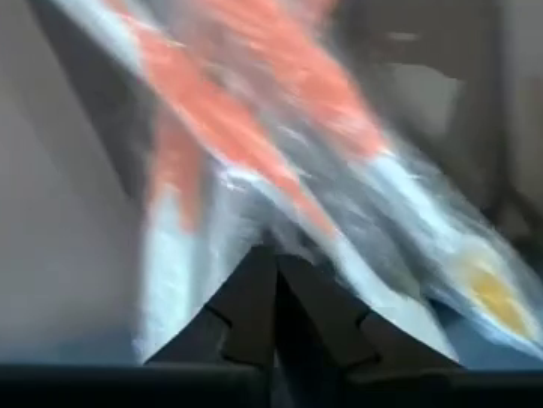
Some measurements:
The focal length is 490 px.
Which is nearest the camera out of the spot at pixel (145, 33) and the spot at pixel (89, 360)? The spot at pixel (145, 33).
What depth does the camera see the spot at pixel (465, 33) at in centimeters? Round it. 13 cm.
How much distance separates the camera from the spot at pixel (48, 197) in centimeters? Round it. 16 cm.
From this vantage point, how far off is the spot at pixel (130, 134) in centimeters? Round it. 15 cm.
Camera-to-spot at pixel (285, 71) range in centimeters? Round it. 10 cm.
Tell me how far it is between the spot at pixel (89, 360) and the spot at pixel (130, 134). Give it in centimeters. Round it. 12 cm.
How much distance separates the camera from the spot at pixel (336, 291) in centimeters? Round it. 8 cm.
